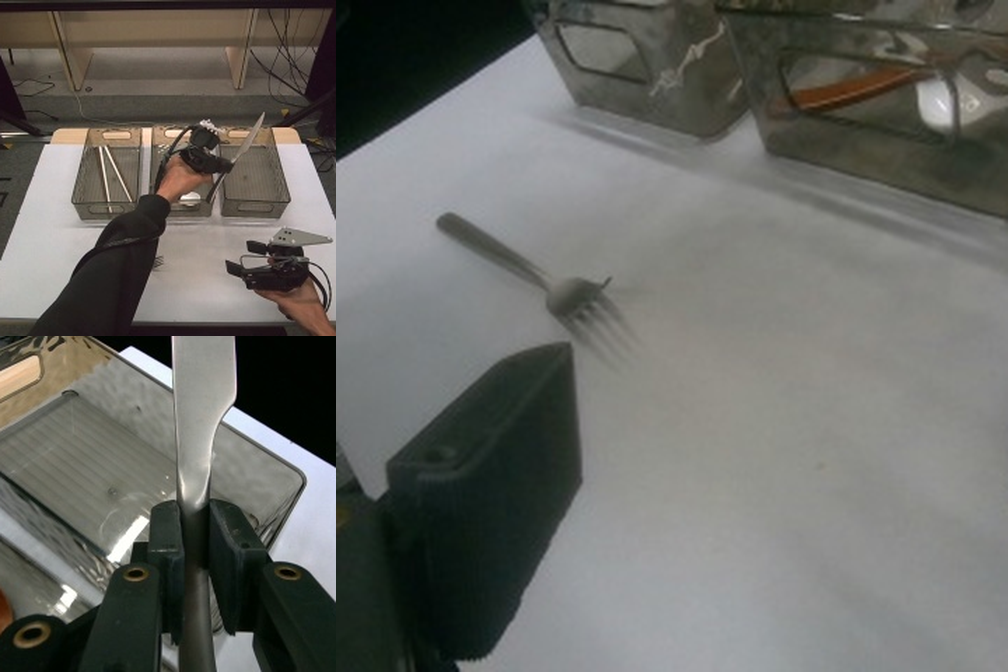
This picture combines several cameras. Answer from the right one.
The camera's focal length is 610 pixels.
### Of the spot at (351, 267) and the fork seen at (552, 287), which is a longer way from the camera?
the spot at (351, 267)

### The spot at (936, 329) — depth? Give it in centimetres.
20.9 centimetres

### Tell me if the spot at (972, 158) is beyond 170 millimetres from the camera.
yes

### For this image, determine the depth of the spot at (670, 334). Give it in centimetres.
25.6 centimetres

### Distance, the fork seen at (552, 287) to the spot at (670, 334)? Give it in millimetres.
79 millimetres

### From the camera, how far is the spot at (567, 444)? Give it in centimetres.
9.4 centimetres

